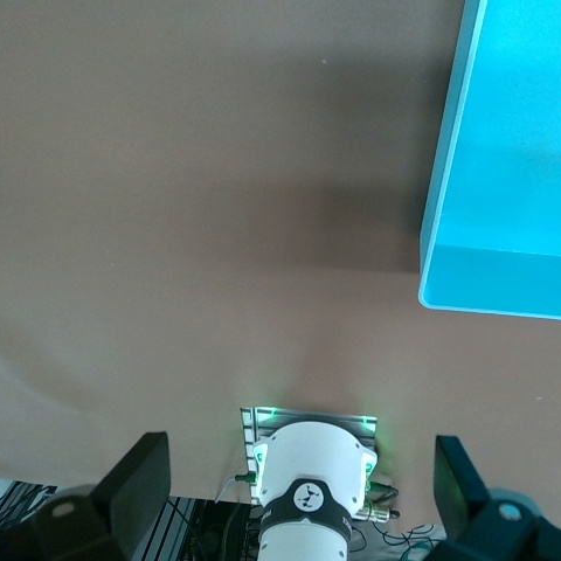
<question>What 3D move, in the hand's own frame, puts the fingertips on the bin seen at x=447, y=174? Answer in a sentence.</question>
<answer>Seen from the gripper's frame, the fingertips reach the bin seen at x=447, y=174 by moving 3.7in right, 4.7in up and 7.2in forward.</answer>
